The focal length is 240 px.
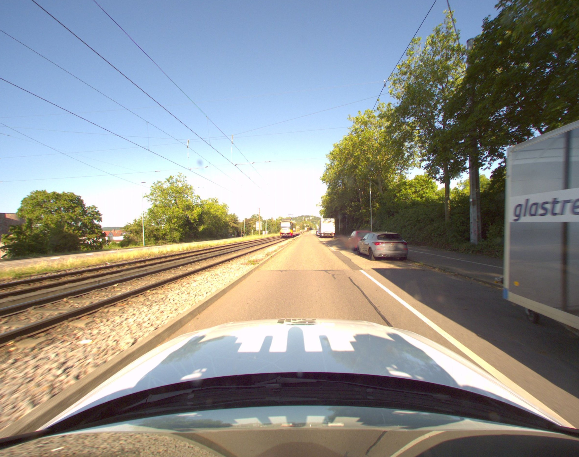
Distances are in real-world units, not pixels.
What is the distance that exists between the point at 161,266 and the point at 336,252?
10.6 meters

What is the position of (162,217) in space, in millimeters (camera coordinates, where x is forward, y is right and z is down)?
(52893, -28185, -2481)

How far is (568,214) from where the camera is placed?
97.3 inches

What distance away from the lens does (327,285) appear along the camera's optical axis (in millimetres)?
6412

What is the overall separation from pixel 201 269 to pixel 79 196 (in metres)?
45.9

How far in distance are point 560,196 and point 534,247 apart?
2.22 feet

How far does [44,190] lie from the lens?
1498 inches

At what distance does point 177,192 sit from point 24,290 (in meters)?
44.2

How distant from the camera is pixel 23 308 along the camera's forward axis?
15.4ft

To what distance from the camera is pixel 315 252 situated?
644 inches

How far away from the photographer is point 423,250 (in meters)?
15.1

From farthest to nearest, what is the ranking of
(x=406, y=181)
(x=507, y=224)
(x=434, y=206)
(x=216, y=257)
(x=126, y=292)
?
(x=406, y=181) → (x=434, y=206) → (x=216, y=257) → (x=126, y=292) → (x=507, y=224)

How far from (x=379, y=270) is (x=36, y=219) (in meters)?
47.6

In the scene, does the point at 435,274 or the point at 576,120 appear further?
the point at 435,274

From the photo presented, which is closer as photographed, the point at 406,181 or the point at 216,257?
the point at 216,257

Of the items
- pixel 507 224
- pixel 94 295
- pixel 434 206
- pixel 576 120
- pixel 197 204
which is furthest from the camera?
pixel 197 204

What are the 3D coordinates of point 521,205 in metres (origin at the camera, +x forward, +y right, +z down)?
(3.07, 3.07, -0.30)

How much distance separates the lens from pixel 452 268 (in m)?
8.39

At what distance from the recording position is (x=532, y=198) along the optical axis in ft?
9.54

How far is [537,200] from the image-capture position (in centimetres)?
277

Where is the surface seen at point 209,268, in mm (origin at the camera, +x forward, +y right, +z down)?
(9263, -3086, 1555)

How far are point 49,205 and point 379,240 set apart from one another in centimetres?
4787

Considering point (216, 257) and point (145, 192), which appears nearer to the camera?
point (216, 257)
